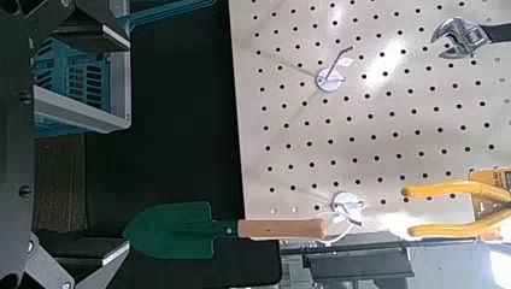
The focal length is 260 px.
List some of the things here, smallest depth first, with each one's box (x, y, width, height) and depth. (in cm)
yellow handled pliers: [401, 181, 110, 57]; 24.6 cm
adjustable wrench: [431, 17, 80, 42]; 26.7 cm
green garden trowel: [123, 202, 204, 57]; 27.5 cm
blue plastic crate: [33, 0, 183, 137]; 31.1 cm
white pegboard: [230, 0, 281, 232]; 36.5 cm

